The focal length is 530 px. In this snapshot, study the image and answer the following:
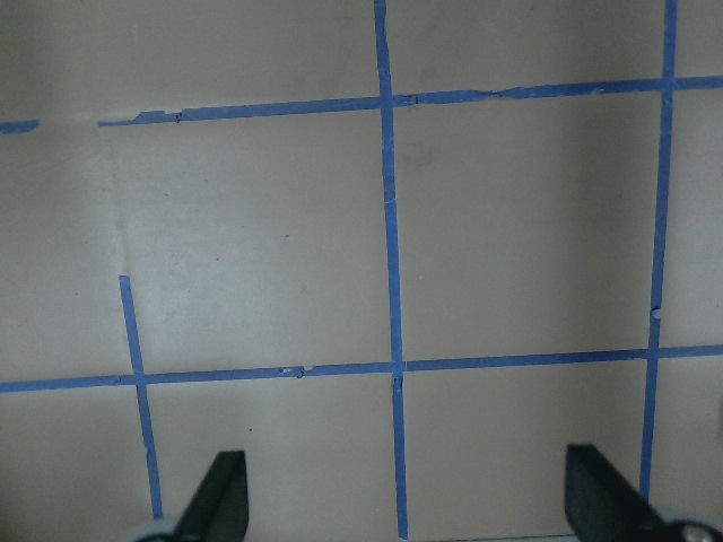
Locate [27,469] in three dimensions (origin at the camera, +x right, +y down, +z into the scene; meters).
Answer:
(-0.338, 0.200, 0.525)

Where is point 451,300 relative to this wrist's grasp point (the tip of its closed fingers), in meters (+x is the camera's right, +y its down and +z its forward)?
(0.068, -0.030, 0.322)

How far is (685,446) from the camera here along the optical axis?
50.9 centimetres

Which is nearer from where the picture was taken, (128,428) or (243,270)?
(243,270)

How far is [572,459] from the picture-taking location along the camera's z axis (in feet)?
0.461

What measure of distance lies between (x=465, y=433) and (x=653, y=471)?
190mm

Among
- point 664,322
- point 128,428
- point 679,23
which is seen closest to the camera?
point 679,23

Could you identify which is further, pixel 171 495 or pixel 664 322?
pixel 171 495

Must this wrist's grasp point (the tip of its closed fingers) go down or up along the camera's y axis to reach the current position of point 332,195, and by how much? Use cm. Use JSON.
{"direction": "up", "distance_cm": 12.4}

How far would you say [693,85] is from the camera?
439 mm

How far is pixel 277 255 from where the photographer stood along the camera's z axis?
476 mm

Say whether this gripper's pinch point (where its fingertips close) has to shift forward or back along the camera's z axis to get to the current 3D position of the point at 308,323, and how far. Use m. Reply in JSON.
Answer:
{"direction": "forward", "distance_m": 0.329}

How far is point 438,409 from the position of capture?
505 mm

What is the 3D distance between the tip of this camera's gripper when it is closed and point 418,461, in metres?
0.381

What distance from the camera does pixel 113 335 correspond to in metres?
0.494

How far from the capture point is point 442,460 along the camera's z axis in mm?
516

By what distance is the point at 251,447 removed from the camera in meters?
0.516

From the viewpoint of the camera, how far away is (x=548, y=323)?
485 mm

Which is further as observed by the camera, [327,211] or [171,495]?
[171,495]

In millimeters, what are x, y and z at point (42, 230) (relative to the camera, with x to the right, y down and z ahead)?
(-291, -36, 474)

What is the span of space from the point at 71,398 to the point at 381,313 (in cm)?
31.2

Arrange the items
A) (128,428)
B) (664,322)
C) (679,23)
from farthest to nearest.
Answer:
(128,428) > (664,322) > (679,23)

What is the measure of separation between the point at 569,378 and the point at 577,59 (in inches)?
11.23

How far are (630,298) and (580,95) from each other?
0.615 feet

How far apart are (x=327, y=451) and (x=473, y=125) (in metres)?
0.335

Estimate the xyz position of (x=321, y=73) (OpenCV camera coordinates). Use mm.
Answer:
(-36, -166, 443)

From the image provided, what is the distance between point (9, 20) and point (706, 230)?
2.060ft
